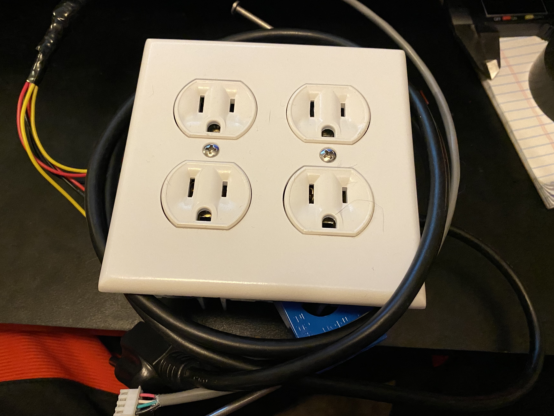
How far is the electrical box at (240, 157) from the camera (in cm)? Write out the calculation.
Edge pixels: (119, 173), (416, 173)
Real span ≈ 12.1 cm
Span in pixels = 416 − 119 = 297 px
Focal length ≈ 480 px
Depth = focal length × real span ÷ span in pixels = 480 × 12.1 ÷ 297 = 19.6 cm
